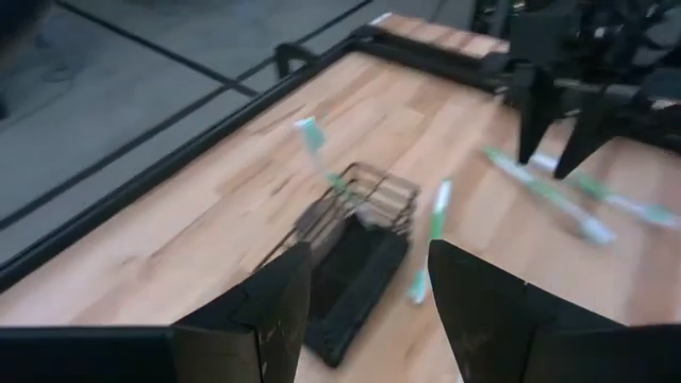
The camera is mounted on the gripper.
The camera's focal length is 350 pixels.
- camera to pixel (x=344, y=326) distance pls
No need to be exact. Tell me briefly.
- From where the picture was taken, pixel (x=344, y=326) is about 32 cm away.
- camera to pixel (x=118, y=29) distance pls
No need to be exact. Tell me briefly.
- From where the picture was taken, pixel (x=118, y=29) is about 296 cm away.
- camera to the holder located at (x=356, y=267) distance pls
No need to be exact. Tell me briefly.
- From where the picture was taken, the holder located at (x=356, y=267) is about 37 cm away.
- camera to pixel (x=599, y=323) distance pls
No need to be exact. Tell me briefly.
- From where the picture was taken, pixel (x=599, y=323) is about 6 cm away.
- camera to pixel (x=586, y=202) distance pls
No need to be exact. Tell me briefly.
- From where the picture was taken, pixel (x=586, y=202) is about 42 cm away.
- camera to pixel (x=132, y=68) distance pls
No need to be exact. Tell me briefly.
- From where the picture was taken, pixel (x=132, y=68) is about 251 cm away.
